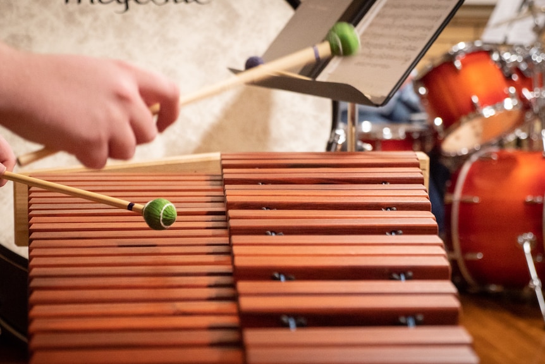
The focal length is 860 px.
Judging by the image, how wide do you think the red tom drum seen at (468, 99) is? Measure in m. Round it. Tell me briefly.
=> About 0.3 metres across.
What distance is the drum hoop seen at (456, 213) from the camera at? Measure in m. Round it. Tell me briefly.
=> About 3.1 metres.
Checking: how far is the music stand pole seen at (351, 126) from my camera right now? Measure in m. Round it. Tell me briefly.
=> Roughly 2.3 metres.
